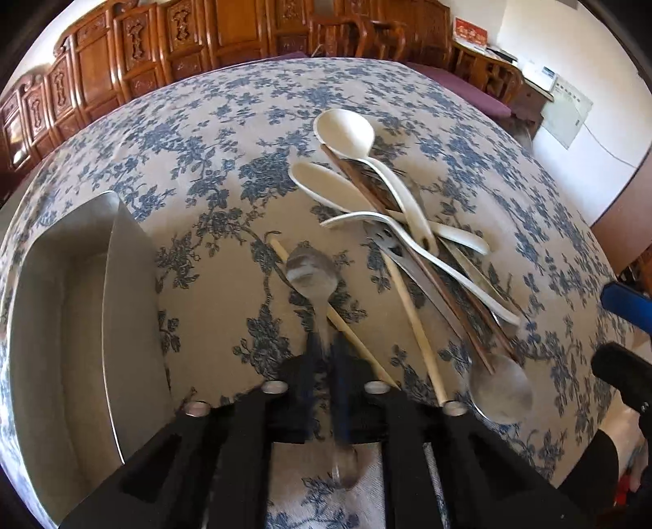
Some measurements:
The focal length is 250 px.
distance from camera to the rectangular metal tray at (126,293) (inches): 3.8
the metal spoon at (312,271) z-depth (inches): 5.5
closest to lens, the spot at pixel (461,361) or the spot at pixel (441,248): spot at pixel (461,361)
the spot at pixel (373,105) camera distance (inches): 11.0
the spot at pixel (245,347) z-depth (inches): 5.0
camera depth of the spot at pixel (350,410) (inches): 2.9
